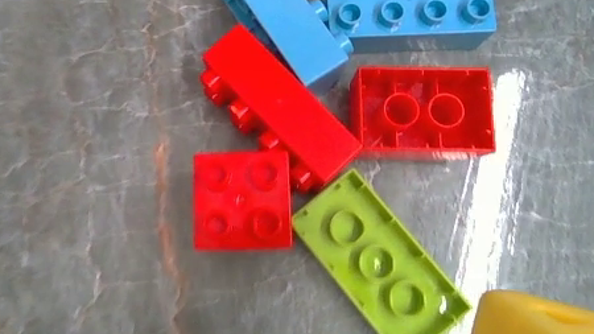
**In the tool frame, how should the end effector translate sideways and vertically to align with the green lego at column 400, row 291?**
6.1 centimeters right, 6.4 centimeters down.

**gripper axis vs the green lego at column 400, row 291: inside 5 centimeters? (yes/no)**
No.

